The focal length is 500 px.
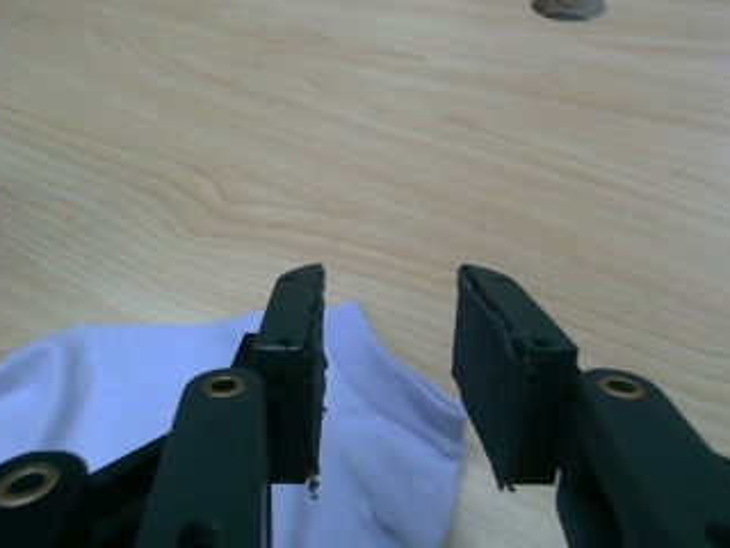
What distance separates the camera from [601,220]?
0.22 metres

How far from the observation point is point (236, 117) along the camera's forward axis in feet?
0.93

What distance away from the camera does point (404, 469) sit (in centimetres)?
15.4

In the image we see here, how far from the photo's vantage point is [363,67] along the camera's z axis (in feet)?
1.02

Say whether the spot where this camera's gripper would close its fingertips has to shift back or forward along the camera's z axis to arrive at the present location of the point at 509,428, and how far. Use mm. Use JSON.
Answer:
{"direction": "back", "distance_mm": 35}

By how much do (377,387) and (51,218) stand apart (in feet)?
0.62

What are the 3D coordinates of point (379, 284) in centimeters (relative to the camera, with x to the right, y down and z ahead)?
(0.6, 0.4, 20.3)

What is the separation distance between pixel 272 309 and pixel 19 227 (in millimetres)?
220

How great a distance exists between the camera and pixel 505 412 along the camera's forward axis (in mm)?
79

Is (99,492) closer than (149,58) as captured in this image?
Yes

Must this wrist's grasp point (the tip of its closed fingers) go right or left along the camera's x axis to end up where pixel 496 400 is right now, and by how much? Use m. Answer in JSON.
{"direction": "right", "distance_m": 0.017}

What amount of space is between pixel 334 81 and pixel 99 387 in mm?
217

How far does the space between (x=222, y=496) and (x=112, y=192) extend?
23.9 centimetres

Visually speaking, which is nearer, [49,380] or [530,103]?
[49,380]

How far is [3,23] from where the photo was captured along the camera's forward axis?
0.39 m

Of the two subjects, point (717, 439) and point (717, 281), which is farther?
point (717, 281)

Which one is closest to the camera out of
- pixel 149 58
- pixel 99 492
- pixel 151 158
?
pixel 99 492

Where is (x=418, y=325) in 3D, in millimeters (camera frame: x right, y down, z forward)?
(20, 20, 190)

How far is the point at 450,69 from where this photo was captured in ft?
0.99

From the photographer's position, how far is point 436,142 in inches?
10.18

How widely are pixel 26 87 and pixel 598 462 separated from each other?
0.40 metres

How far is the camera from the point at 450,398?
17.0 cm

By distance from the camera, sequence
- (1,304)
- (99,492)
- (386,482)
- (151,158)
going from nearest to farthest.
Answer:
(99,492)
(386,482)
(1,304)
(151,158)

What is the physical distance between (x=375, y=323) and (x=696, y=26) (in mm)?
296

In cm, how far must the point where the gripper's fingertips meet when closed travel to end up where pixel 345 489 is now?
7.2

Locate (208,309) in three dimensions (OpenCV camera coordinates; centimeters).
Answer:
(-6.4, 1.4, 20.0)

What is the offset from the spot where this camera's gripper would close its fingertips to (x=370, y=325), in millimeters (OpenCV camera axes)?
(-3, 11, 79)
